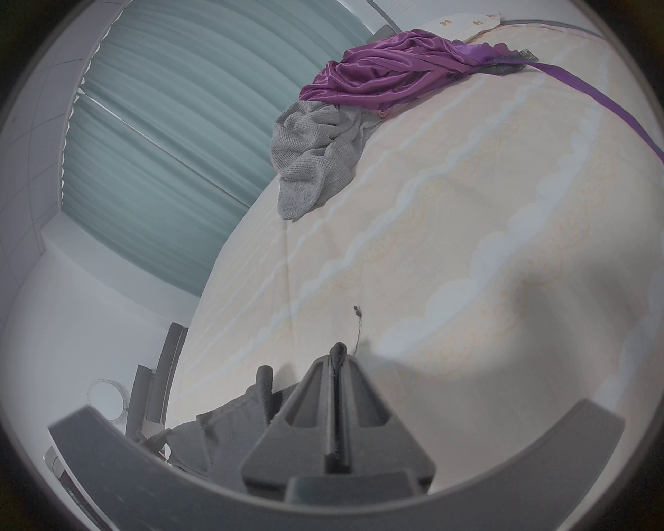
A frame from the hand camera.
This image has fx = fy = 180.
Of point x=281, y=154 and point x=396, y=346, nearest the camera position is point x=396, y=346.
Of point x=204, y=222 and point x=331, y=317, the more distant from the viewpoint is point x=204, y=222.
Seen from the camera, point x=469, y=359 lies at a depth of 54 mm.
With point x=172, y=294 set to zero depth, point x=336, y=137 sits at -1637 mm.
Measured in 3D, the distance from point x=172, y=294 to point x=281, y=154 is 2647 mm.
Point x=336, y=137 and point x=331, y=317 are 231 mm apart.
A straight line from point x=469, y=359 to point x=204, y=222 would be 1968 mm long.
